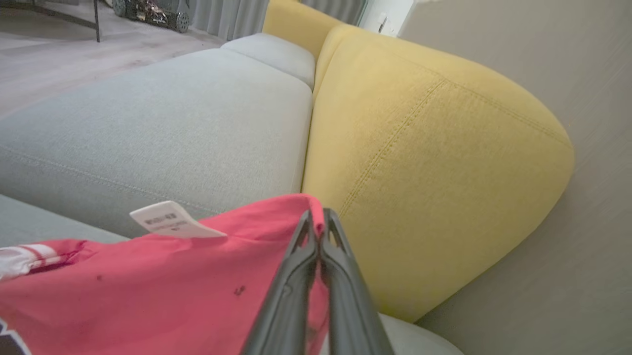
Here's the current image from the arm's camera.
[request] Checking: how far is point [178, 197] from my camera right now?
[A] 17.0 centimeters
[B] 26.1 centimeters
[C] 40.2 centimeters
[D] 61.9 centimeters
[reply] C
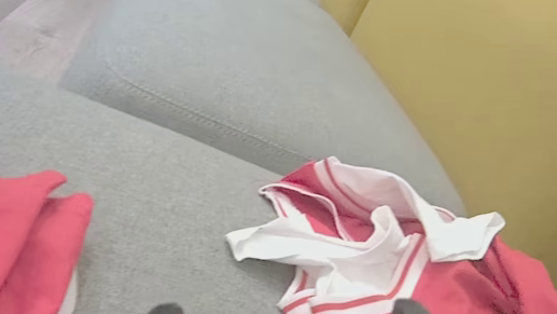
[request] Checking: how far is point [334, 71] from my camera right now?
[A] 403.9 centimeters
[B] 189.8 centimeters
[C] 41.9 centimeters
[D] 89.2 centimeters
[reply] D
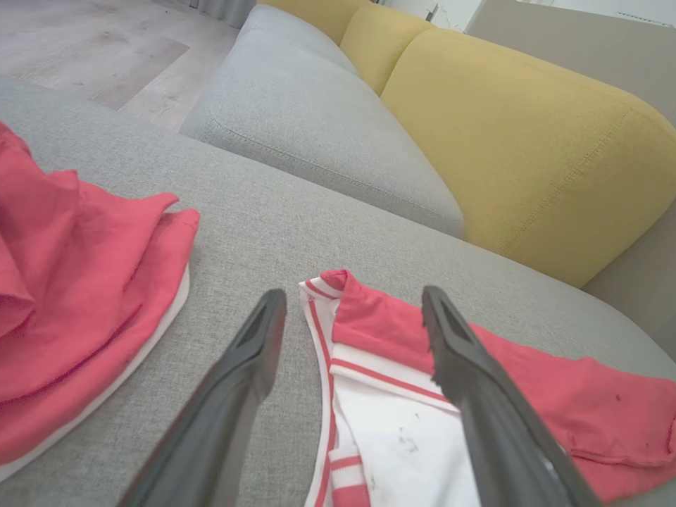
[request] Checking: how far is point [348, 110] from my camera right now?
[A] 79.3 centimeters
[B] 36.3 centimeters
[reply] A
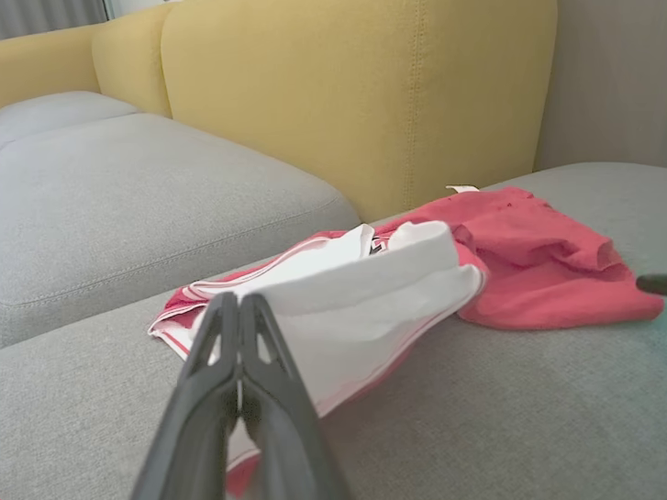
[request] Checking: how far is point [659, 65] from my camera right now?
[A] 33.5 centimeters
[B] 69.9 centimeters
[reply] B
